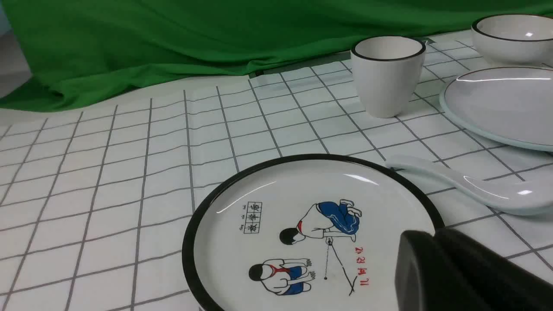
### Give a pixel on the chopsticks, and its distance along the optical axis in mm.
I don't see the chopsticks anywhere in the frame.

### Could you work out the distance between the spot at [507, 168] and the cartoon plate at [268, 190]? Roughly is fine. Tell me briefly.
About 220 mm, straight-line.

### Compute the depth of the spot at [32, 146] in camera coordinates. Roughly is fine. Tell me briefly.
Roughly 484 mm from the viewpoint.

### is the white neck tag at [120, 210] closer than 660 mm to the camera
No white neck tag in view, so I can't say.

